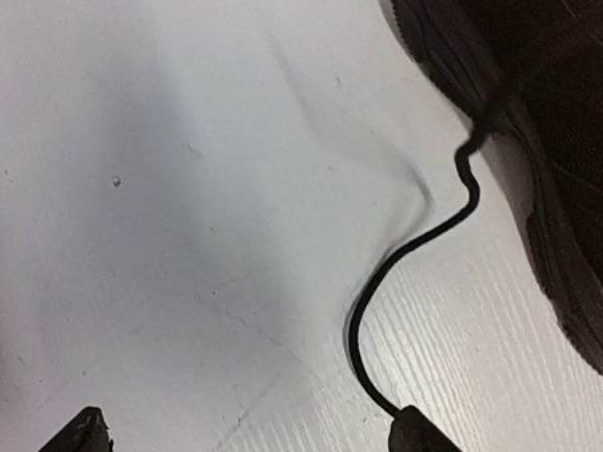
[INFO] pixel (x=359, y=35) z distance from camera: 7.8 in.
[INFO] pixel (x=183, y=424) depth estimate: 7.3 in.
[INFO] measured distance pixel (x=55, y=246) to pixel (x=359, y=35): 6.8 in.
[INFO] pixel (x=546, y=71) observed depth: 5.3 in.
[INFO] pixel (x=572, y=319) depth from viewpoint: 7.1 in.
[INFO] camera-to-pixel (x=464, y=435) distance: 7.4 in.
